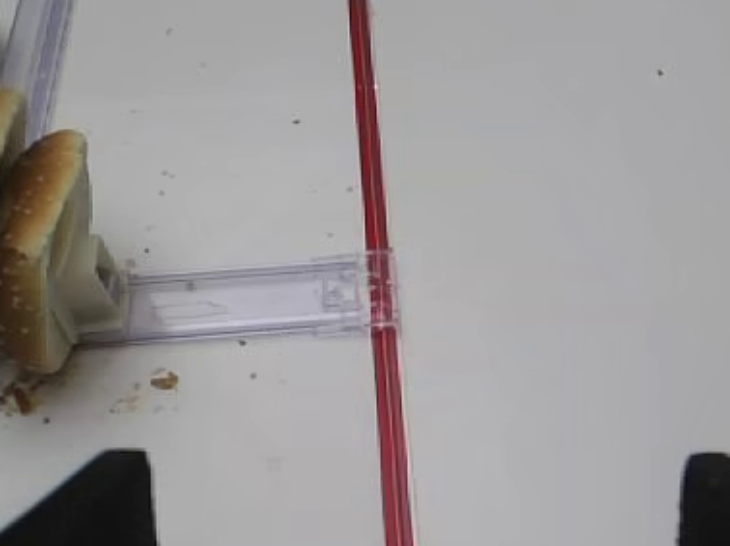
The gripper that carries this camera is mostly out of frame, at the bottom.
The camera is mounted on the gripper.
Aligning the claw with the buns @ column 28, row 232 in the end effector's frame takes 5.2in to the left and 1.4in down.
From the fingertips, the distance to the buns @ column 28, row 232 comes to 9.7in.
